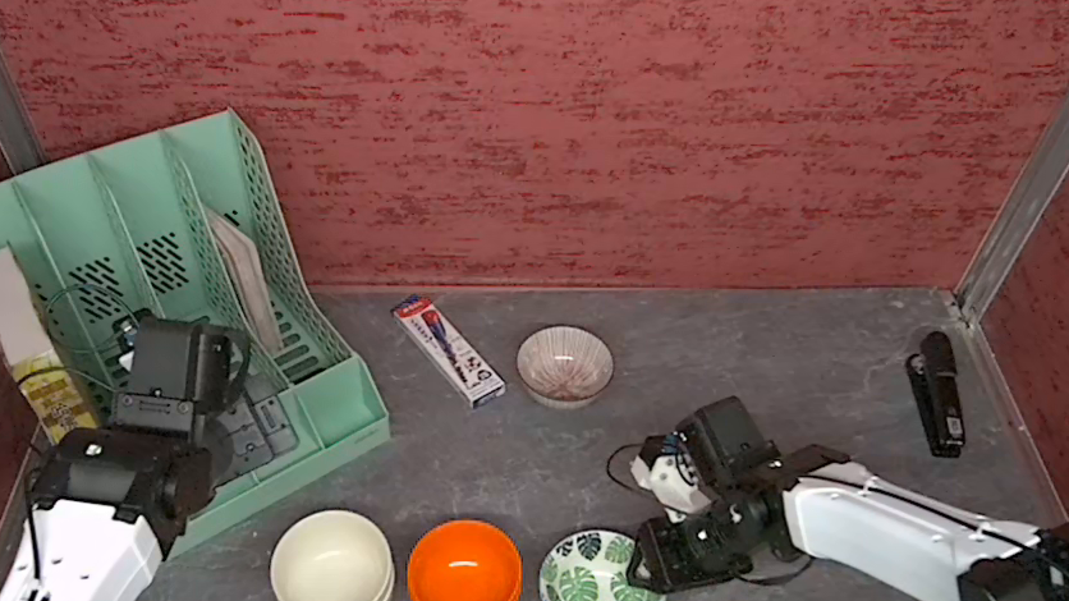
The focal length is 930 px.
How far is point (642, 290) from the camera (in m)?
1.260
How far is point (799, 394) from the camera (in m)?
1.133
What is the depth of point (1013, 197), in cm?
113.9
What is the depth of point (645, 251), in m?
1.221
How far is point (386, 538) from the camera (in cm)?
89.6
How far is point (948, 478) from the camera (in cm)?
105.4
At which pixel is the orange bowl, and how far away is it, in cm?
(463, 578), 92.8 cm
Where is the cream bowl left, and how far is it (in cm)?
(334, 569), 92.7 cm
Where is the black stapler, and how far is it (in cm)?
(932, 370), 113.6 cm
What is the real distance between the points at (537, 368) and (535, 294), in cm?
15.3
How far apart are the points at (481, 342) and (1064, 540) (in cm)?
75.4
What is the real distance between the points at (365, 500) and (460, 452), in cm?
12.5
